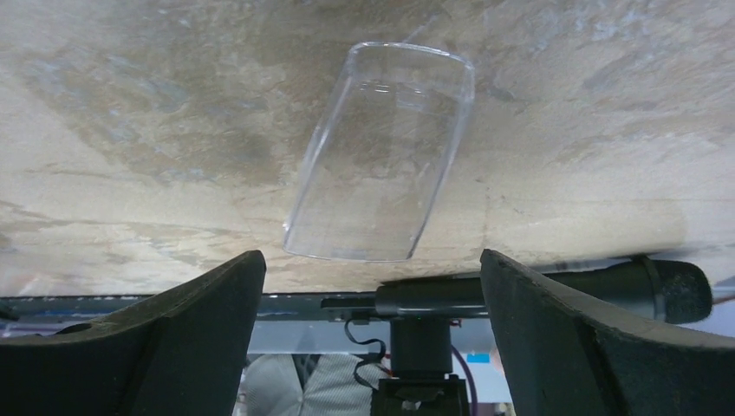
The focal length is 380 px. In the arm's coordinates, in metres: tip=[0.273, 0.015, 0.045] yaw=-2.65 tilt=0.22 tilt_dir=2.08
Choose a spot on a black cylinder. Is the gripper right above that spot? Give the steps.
Black cylinder: at (419, 335)
Spot straight below the gripper: (369, 182)
Gap right in the picture ≈ 0.048 m
Gap up in the picture ≈ -0.233 m
Picture right, in the arm's axes = (cos(yaw), sin(yaw)) = (cos(-2.65), sin(-2.65)) = (-0.882, -0.472)
Picture up, in the arm's axes = (-sin(yaw), cos(yaw)) = (0.472, -0.882)
Move = gap right × picture right + gap up × picture up = 0.048 × (-0.882, -0.472) + (-0.233) × (0.472, -0.882) = (-0.152, 0.183) m
Target = tip + move = (0.273, 0.015) + (-0.152, 0.183) = (0.121, 0.198) m
Length of the move = √((-0.152)² + 0.183²) = 0.238 m
Lined up (within 0.02 m)? 0.238 ≥ 0.02, so no
